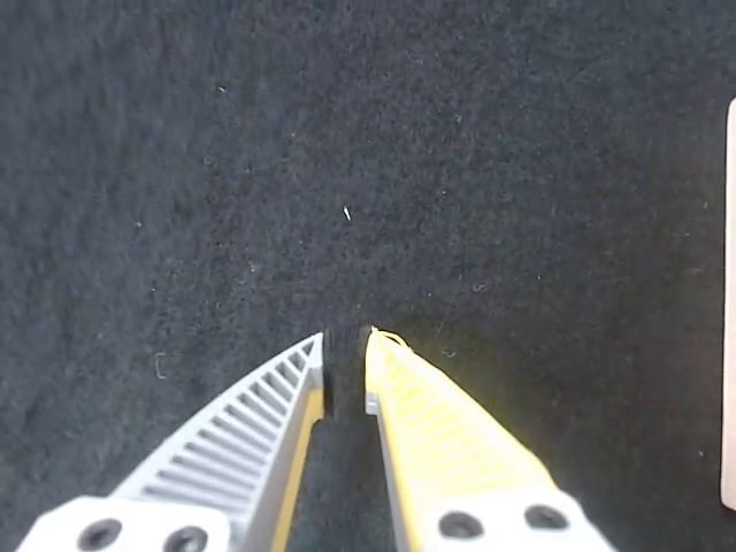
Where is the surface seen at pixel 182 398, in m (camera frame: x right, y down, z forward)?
(-0.051, 0.038, 0.154)

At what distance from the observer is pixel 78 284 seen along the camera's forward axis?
15.9cm

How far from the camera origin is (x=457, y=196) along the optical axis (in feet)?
0.529

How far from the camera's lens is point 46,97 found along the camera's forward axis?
16.6 cm

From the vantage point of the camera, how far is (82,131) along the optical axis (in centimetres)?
16.5

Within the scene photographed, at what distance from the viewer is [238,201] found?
6.35 inches

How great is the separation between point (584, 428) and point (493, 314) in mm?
42

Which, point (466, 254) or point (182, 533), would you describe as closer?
point (182, 533)

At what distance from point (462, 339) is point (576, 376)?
0.035 meters

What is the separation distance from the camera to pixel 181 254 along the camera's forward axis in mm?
159

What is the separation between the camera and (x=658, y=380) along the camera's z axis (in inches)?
6.08

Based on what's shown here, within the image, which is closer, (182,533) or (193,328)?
(182,533)

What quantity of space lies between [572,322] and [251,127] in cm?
11.5

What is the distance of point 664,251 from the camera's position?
0.159m

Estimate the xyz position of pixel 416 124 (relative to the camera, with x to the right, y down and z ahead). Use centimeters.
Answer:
(1.9, -4.5, 16.4)

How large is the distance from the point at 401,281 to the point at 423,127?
49mm

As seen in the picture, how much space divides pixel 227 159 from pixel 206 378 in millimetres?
67

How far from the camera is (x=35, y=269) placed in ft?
0.524

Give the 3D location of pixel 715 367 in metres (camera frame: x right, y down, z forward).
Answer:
(0.106, 0.029, 0.155)

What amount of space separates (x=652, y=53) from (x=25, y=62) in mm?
199
